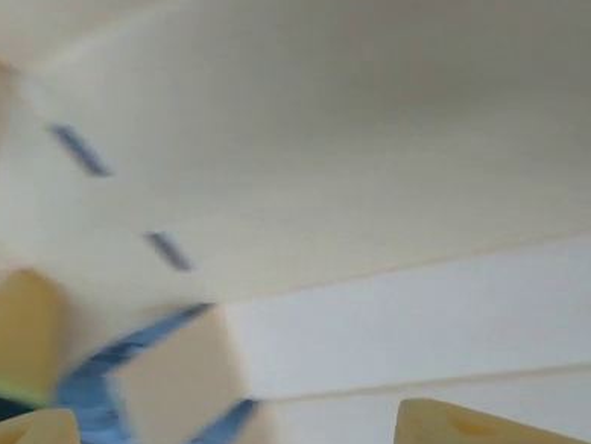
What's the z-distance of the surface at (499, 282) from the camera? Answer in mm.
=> 186 millimetres
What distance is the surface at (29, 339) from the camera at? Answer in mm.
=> 176 millimetres
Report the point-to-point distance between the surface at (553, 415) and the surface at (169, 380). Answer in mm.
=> 115 millimetres
